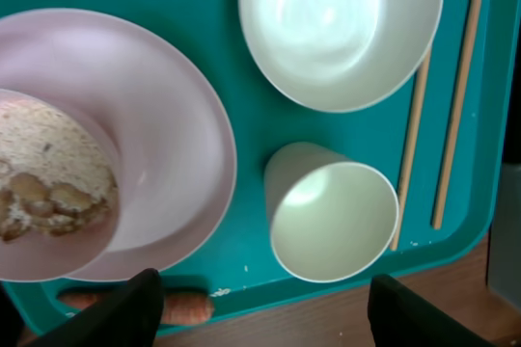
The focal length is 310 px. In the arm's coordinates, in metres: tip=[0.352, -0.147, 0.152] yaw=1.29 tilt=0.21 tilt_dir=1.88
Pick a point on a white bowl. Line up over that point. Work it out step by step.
White bowl: at (340, 49)
Where the gripper would land: (232, 160)
Error right in the image ≈ 0.080 m
Error up in the image ≈ 0.075 m
Image right, in the arm's axes = (cos(yaw), sin(yaw)) = (cos(1.29), sin(1.29)) = (0.277, 0.961)
Image up, in the arm's axes = (-sin(yaw), cos(yaw)) = (-0.961, 0.277)
Move = error right · image right + error up · image up = 0.080 · (0.277, 0.961) + 0.075 · (-0.961, 0.277) = (-0.050, 0.098) m
Goal = tip + move = (0.352, -0.147) + (-0.050, 0.098) = (0.302, -0.049) m
Distance to move = √((-0.050)² + 0.098²) = 0.110 m
Lined up to begin with (within 0.02 m)? 0.110 ≥ 0.02, so no
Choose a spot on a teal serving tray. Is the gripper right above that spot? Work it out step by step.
Teal serving tray: at (233, 266)
Where the gripper would land: (232, 160)
Error right in the image ≈ -0.001 m
Error up in the image ≈ -0.105 m
Image right, in the arm's axes = (cos(yaw), sin(yaw)) = (cos(1.29), sin(1.29)) = (0.277, 0.961)
Image up, in the arm's axes = (-sin(yaw), cos(yaw)) = (-0.961, 0.277)
Move = error right · image right + error up · image up = -0.001 · (0.277, 0.961) + (-0.105) · (-0.961, 0.277) = (0.101, -0.030) m
Goal = tip + move = (0.352, -0.147) + (0.101, -0.030) = (0.453, -0.177) m
Distance to move = √(0.101² + (-0.030)²) = 0.105 m
Lined up (within 0.02 m)? 0.105 ≥ 0.02, so no
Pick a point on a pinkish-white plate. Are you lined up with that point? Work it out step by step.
Pinkish-white plate: at (74, 57)
Where the gripper would land: (232, 160)
Error right in the image ≈ -0.097 m
Error up in the image ≈ 0.068 m
Image right, in the arm's axes = (cos(yaw), sin(yaw)) = (cos(1.29), sin(1.29)) = (0.277, 0.961)
Image up, in the arm's axes = (-sin(yaw), cos(yaw)) = (-0.961, 0.277)
Move = error right · image right + error up · image up = -0.097 · (0.277, 0.961) + 0.068 · (-0.961, 0.277) = (-0.092, -0.074) m
Goal = tip + move = (0.352, -0.147) + (-0.092, -0.074) = (0.260, -0.221) m
Distance to move = √((-0.092)² + (-0.074)²) = 0.118 m
Lined up (within 0.02 m)? 0.118 ≥ 0.02, so no
